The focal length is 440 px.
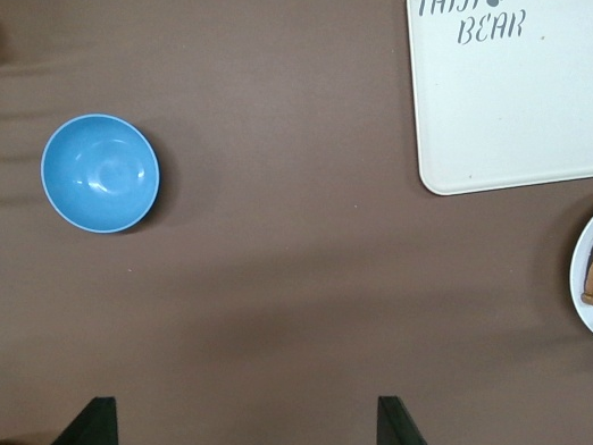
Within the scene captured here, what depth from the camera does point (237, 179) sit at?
1.809 feet

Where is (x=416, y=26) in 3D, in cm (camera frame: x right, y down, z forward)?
(14.3, -23.4, 54.0)

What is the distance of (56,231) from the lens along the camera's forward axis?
54.7 centimetres

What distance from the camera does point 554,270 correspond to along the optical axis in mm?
588

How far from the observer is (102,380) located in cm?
57.3

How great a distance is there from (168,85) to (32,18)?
178 mm

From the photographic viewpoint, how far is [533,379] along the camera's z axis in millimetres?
604

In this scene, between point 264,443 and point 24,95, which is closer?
point 24,95

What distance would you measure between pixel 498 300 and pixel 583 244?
4.76 inches

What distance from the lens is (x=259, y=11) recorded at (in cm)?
53.0

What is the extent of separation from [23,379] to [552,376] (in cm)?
72.1

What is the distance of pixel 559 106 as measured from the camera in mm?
560

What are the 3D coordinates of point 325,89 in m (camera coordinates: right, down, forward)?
(0.035, -0.162, 0.544)

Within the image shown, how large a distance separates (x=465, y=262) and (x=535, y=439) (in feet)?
0.92

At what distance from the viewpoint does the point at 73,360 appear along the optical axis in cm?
56.8

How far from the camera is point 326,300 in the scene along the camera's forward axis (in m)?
0.58

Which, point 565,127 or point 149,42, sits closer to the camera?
point 149,42

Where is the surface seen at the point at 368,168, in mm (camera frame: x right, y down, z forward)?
(90, -67, 558)

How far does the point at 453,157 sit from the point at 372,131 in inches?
4.25

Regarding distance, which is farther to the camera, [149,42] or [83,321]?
[83,321]

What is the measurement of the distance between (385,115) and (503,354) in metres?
0.36
